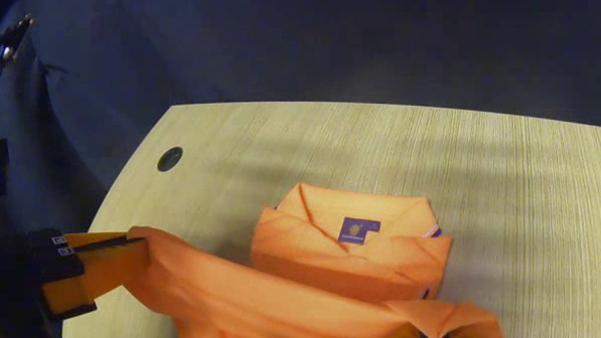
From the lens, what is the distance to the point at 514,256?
9.69 inches

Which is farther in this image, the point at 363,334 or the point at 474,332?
the point at 363,334

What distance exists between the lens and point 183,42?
45.8 centimetres

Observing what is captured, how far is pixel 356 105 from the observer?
47.6cm

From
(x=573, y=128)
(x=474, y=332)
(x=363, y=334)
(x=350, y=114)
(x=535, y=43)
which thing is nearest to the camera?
(x=474, y=332)

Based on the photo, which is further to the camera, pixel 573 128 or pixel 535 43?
pixel 573 128

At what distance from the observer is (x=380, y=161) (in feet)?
1.273

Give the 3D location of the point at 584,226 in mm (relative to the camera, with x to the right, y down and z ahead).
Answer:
(282, 67, 229)

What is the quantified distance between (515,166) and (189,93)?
1.861 ft

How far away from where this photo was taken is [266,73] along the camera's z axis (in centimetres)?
45.8

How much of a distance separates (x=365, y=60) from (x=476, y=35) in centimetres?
13.6

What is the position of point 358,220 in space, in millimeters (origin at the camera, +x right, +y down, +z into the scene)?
(61, 62, 336)

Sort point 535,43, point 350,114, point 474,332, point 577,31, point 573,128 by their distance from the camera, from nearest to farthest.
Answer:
point 474,332, point 577,31, point 535,43, point 573,128, point 350,114

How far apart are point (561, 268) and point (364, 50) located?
1.124 ft

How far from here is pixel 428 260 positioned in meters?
0.277

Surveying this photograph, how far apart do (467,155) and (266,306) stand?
29.7 centimetres

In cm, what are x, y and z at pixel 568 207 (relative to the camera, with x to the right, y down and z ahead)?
(27.6, 4.5, 25.0)

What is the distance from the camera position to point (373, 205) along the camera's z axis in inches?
13.40

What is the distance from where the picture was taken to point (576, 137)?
297 millimetres

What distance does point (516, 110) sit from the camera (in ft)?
1.066

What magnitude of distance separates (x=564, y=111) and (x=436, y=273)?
10.81 inches

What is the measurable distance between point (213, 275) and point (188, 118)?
0.487 m

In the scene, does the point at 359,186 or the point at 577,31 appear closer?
the point at 577,31
